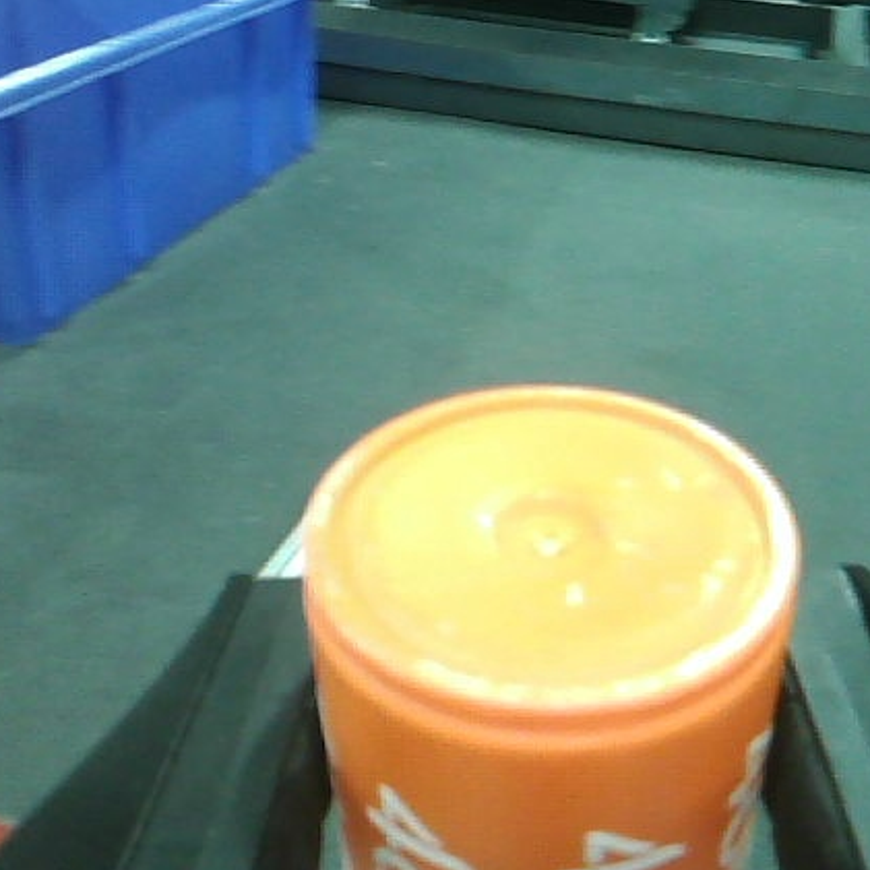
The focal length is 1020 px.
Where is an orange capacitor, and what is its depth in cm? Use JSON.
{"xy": [550, 550], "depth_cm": 9.1}
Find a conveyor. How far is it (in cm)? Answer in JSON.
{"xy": [846, 352], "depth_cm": 74.2}
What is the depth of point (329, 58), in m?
1.183
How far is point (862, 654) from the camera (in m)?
0.098
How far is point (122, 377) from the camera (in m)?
0.661
